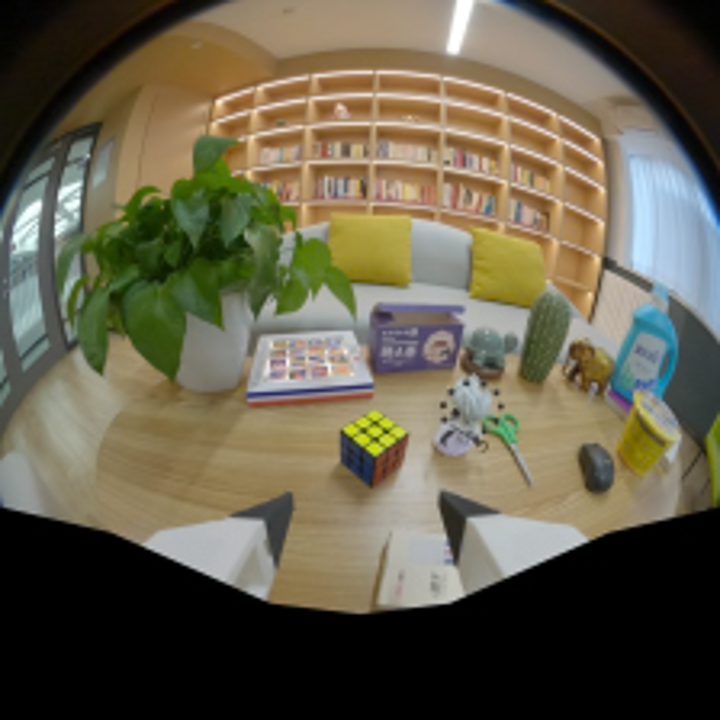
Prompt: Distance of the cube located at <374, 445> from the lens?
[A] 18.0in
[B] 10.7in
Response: B

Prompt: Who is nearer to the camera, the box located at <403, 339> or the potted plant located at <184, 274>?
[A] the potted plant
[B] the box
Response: A

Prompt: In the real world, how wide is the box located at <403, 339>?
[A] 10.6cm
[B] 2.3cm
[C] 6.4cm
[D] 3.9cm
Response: A

